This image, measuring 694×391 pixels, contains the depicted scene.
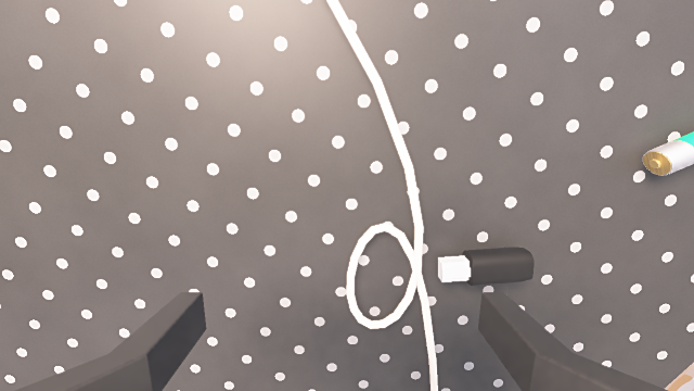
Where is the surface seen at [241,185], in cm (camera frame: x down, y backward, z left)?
(-0.6, -15.3, 5.8)

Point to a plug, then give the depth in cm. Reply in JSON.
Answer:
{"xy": [488, 266], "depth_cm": 14.8}

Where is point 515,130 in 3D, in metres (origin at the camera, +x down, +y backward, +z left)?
(-0.034, -0.146, -0.088)

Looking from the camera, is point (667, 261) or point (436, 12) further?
point (667, 261)

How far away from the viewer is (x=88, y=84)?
0.462 ft

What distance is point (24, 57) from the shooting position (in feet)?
0.45

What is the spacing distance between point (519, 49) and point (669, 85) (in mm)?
79

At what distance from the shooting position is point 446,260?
154 mm

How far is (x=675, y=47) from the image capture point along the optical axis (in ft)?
0.45

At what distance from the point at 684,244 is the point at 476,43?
168mm

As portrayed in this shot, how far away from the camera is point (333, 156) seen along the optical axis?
14.9cm

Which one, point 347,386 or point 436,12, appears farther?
point 347,386

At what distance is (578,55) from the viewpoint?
0.14m

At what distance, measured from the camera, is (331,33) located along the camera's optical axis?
13.5cm

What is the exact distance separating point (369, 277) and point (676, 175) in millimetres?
176

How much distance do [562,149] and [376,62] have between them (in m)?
0.11

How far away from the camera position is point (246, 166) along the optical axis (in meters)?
0.15
